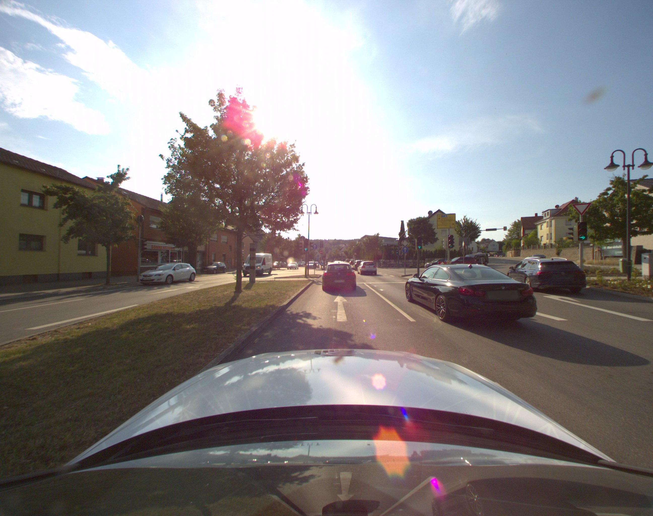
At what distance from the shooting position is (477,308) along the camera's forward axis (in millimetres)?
4952

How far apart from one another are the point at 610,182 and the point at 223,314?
2632 centimetres

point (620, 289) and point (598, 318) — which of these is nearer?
point (598, 318)

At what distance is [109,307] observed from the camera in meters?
8.48

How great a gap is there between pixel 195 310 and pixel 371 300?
5830 millimetres

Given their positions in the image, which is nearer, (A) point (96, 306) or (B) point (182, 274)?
(A) point (96, 306)

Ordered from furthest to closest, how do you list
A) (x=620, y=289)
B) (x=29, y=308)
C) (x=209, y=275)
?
(x=209, y=275)
(x=620, y=289)
(x=29, y=308)

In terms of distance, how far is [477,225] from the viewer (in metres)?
49.6

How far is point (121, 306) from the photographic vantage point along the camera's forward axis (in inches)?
339

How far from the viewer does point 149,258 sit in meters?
25.9

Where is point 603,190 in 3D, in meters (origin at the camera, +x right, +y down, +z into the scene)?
(20.09, -4.84, 18.01)

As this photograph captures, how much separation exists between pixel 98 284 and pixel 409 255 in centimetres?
4577

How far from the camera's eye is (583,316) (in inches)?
248

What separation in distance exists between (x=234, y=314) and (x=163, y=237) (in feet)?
88.1

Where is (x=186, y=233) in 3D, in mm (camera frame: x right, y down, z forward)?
(-14466, -2287, 24386)

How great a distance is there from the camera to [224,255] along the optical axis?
4284cm

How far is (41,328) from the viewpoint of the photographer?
5753 millimetres

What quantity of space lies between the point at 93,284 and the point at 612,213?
35822mm

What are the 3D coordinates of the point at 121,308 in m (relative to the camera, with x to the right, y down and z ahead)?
(-7.07, 1.72, 8.26)

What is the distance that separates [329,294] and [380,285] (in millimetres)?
5152

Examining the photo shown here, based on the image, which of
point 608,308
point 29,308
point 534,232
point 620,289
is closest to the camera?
point 608,308

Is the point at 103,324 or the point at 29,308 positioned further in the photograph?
the point at 29,308

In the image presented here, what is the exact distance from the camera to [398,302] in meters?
8.64
